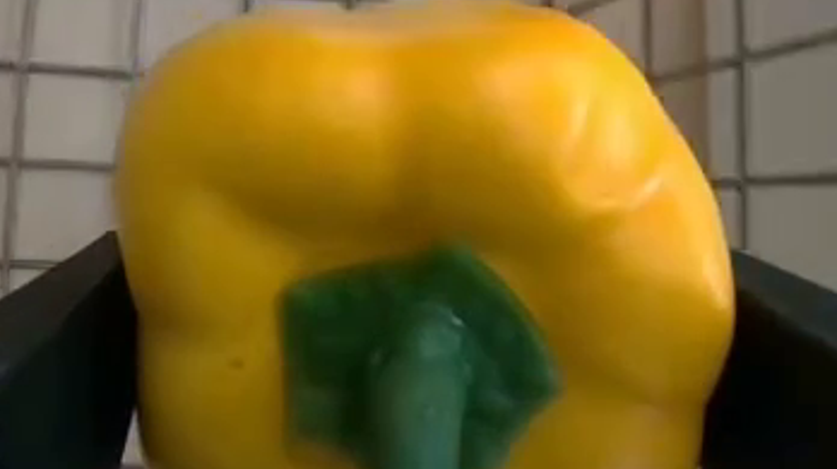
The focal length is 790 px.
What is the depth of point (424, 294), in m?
0.081
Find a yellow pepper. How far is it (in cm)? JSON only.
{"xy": [424, 301], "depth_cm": 8.1}
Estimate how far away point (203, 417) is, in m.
0.086
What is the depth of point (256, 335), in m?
0.084
